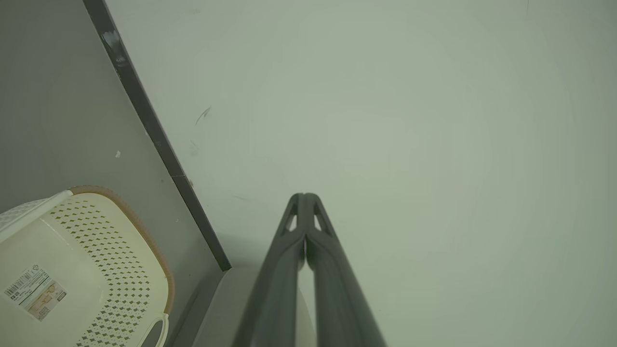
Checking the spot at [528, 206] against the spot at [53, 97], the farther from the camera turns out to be the spot at [528, 206].
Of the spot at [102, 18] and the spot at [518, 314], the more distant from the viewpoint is the spot at [518, 314].
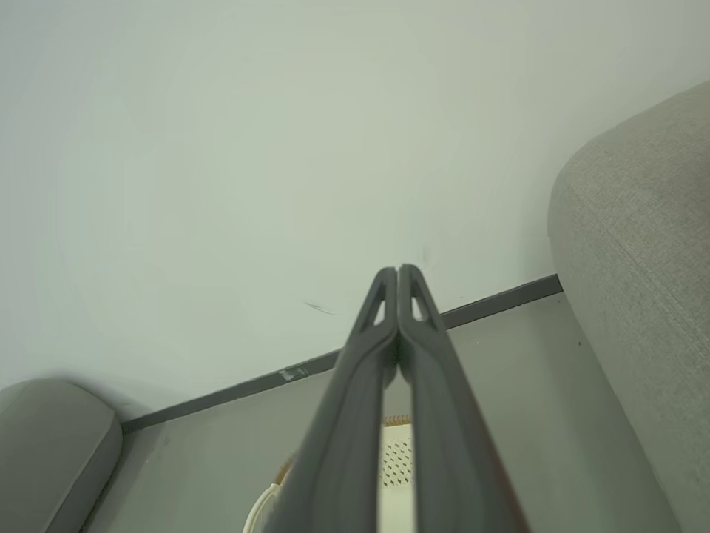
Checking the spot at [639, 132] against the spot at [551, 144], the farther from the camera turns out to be the spot at [551, 144].
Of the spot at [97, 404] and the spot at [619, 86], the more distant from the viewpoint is the spot at [97, 404].
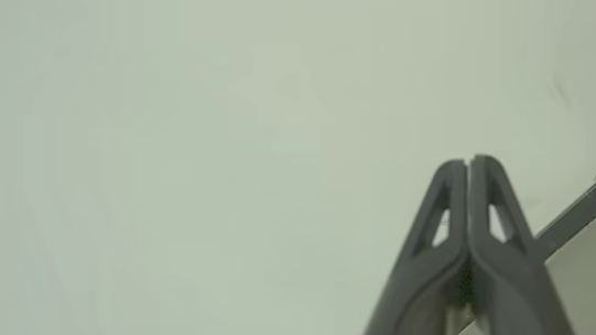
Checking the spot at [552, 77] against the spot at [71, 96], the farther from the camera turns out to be the spot at [71, 96].
